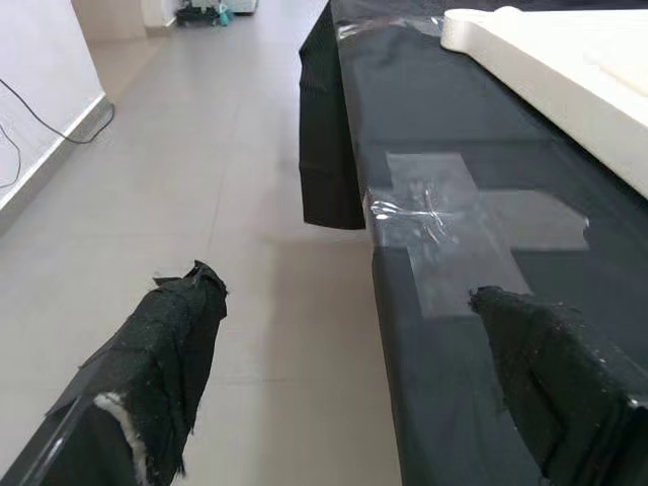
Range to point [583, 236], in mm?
Approximately 243 mm
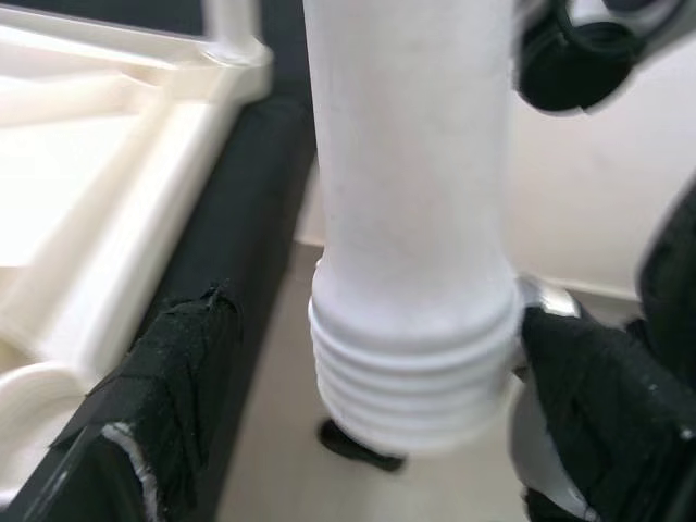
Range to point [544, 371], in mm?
Approximately 85 mm
